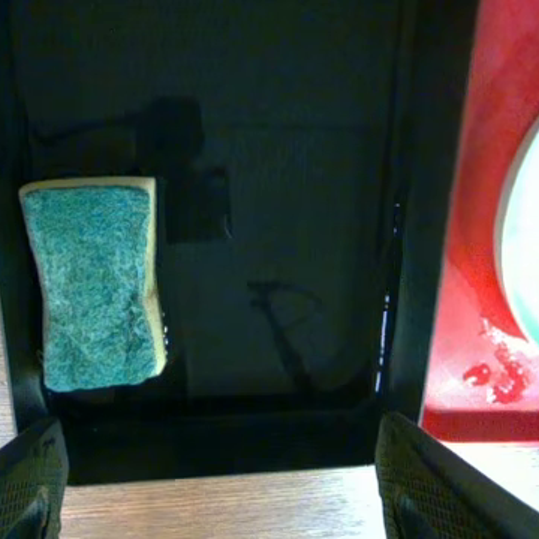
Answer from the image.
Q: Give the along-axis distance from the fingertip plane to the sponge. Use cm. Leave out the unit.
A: 11.1
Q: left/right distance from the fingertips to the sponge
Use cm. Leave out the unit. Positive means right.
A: -5.3
